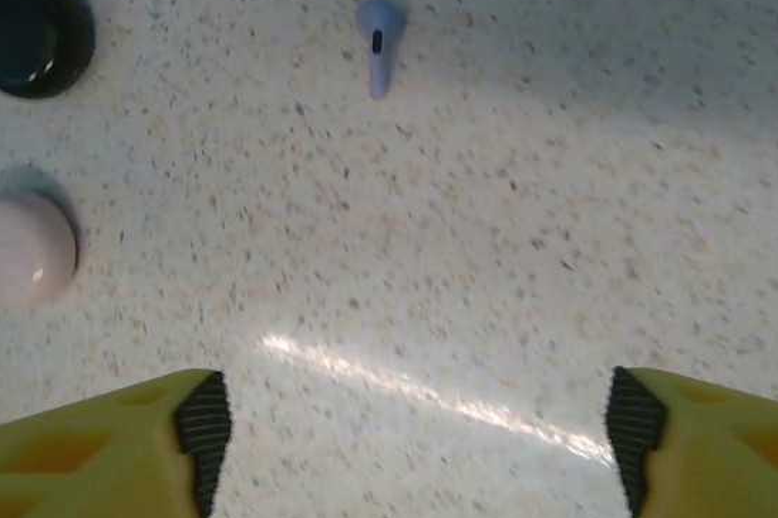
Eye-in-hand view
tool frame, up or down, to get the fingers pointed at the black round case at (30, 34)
up
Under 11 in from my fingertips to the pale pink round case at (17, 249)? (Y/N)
Y
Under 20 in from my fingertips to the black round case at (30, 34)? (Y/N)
Y
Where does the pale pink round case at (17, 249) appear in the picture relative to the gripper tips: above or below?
above
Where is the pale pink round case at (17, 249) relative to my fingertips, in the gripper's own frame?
left 6.2 in, down 1.9 in, forward 4.7 in
